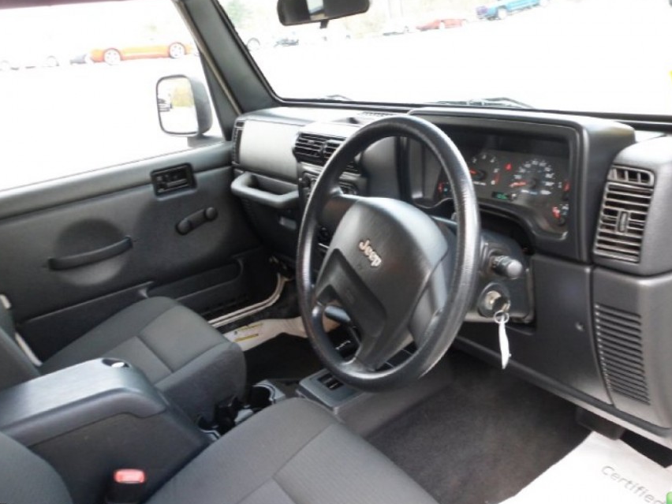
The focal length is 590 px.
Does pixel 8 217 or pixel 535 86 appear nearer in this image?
pixel 535 86

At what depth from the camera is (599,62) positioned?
156 cm

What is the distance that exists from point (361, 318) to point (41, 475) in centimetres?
65

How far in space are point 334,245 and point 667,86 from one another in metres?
0.88

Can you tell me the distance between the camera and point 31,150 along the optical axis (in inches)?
89.6

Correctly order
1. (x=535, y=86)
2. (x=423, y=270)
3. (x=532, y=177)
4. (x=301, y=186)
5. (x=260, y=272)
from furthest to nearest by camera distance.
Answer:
(x=260, y=272) → (x=301, y=186) → (x=535, y=86) → (x=532, y=177) → (x=423, y=270)

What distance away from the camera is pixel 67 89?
7.64ft

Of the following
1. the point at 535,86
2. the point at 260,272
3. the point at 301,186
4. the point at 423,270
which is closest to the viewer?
the point at 423,270

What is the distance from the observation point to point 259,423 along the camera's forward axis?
1.34 metres

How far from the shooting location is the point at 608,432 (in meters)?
1.80

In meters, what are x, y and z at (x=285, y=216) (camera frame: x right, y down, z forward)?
(-0.20, -0.14, 2.38)

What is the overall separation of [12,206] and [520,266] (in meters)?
1.78

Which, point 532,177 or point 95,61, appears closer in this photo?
point 532,177

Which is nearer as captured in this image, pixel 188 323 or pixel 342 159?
pixel 342 159

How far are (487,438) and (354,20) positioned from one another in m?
1.60

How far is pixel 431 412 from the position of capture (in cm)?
211

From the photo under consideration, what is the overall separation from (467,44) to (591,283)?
1041 mm

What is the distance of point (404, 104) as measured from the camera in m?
2.20

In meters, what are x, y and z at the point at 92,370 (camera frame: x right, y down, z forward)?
(-0.54, 0.26, 1.31)

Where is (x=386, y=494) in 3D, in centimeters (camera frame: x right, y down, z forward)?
(10, 47, 113)

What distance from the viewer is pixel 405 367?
109 centimetres

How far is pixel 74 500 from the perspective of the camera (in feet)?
3.95

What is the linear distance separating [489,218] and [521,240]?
3.9 inches
